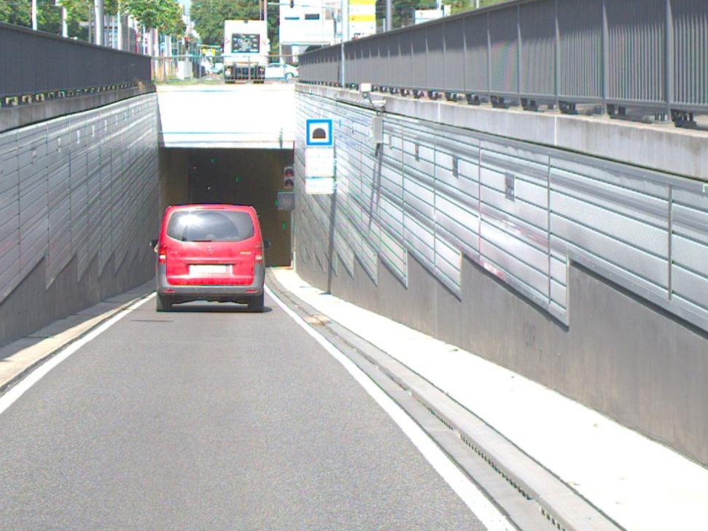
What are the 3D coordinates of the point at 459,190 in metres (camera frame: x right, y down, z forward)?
(1.21, -0.86, 28.53)

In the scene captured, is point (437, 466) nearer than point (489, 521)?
No

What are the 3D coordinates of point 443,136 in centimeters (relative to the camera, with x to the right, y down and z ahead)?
(112, -160, 3110)

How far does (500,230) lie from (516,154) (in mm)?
1782

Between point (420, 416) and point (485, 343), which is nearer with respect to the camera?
point (420, 416)

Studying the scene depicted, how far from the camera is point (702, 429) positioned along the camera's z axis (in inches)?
545

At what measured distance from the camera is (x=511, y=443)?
15543 mm

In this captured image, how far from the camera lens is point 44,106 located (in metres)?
31.9

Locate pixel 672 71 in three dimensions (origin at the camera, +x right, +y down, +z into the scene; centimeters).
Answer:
(202, -123, 1591)

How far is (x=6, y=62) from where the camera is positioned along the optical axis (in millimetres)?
27086

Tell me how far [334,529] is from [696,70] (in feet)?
16.0

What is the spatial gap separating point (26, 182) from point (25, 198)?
344 mm

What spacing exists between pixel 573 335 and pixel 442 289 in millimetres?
12381

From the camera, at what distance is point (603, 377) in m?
17.4

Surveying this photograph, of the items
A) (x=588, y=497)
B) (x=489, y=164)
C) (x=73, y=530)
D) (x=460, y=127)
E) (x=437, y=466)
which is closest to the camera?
(x=73, y=530)

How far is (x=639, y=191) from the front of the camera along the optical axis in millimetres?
15970

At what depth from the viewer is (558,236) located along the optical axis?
1984cm

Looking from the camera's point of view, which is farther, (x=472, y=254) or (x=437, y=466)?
(x=472, y=254)

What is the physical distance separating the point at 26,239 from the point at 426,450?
12.3m

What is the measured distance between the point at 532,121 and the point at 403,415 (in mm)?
4832

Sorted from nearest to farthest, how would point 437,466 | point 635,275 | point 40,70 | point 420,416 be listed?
point 437,466, point 635,275, point 420,416, point 40,70

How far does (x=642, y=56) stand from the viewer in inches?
672

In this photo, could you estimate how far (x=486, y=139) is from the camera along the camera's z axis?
25.5 meters
